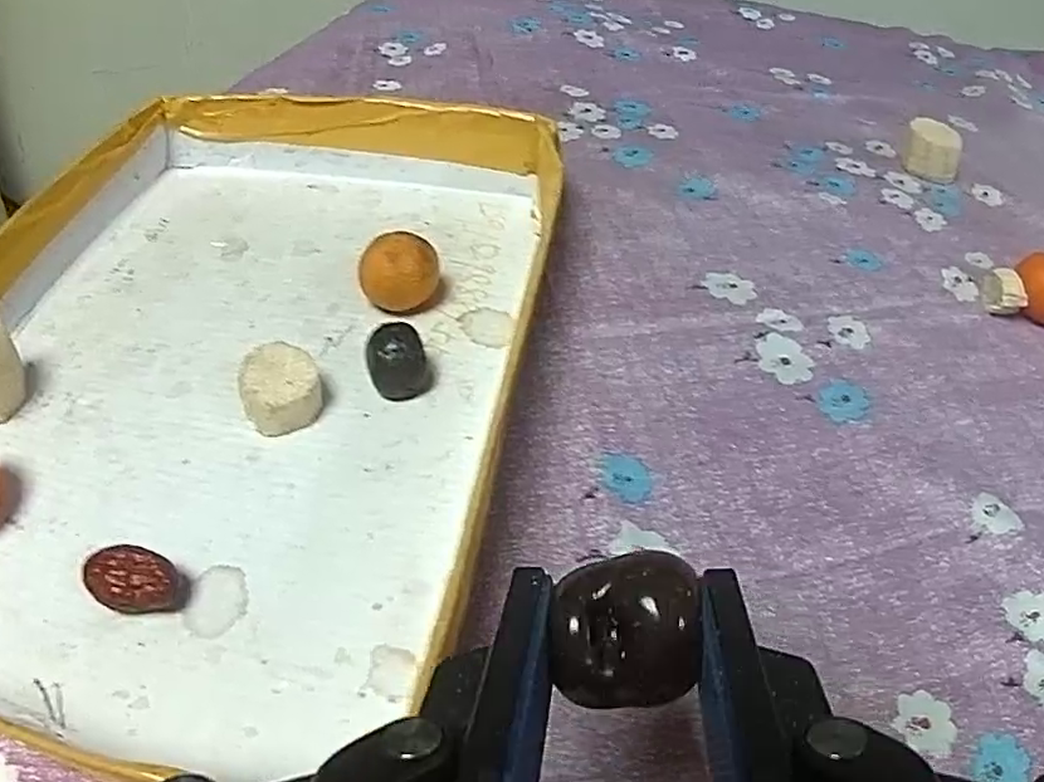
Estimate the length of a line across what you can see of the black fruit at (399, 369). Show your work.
True size ~ 2.7 cm
Edges: (381, 324), (412, 399)
Apparent size = sqrt((412 - 381)**2 + (399 - 324)**2) = 81 px
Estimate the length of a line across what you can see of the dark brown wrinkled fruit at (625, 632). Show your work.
True size ~ 2.3 cm
Edges: (625, 553), (625, 708)
Apparent size = 708 - 553 = 155 px
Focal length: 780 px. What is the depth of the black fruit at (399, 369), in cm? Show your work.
Distance = focal length * true size / apparent size = 780 * 2.7 / 81 = 26.0 cm
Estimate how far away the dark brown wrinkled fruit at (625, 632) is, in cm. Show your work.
Distance = focal length * true size / apparent size = 780 * 2.3 / 155 = 11.6 cm
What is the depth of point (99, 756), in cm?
14.4
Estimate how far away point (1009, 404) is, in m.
0.280
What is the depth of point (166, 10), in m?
1.267
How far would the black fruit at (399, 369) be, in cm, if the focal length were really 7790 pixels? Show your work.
Distance = focal length * true size / apparent size = 7790 * 2.7 / 81 = 259.7 cm
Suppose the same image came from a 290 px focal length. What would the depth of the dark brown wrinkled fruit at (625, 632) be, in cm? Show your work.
Distance = focal length * true size / apparent size = 290 * 2.3 / 155 = 4.3 cm
